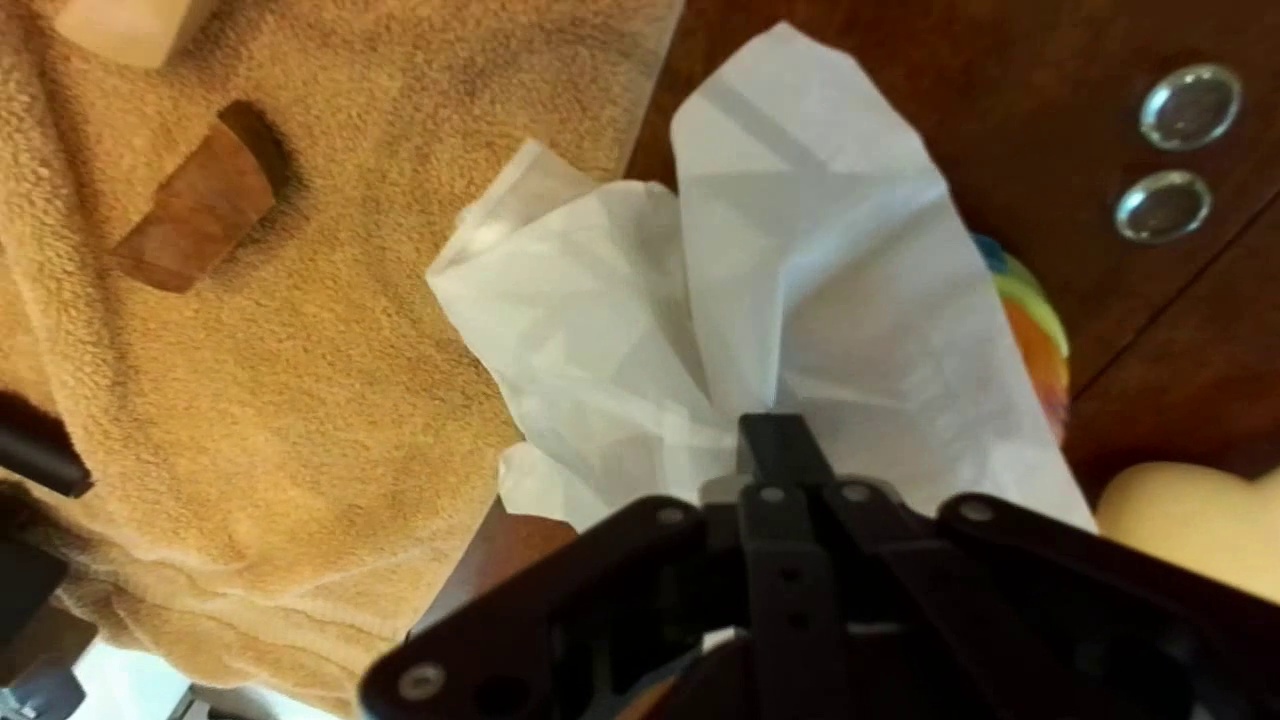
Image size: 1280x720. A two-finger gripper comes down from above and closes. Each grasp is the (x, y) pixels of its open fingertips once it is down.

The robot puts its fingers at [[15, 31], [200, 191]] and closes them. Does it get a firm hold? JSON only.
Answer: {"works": false, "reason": "finger_hits_object"}

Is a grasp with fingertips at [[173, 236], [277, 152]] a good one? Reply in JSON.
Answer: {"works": false, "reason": "too_narrow"}

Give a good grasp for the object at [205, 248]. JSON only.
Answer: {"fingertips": [[151, 136], [290, 249]]}

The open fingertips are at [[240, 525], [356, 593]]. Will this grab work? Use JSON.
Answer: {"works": true}

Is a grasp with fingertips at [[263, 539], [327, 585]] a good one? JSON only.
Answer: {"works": true}

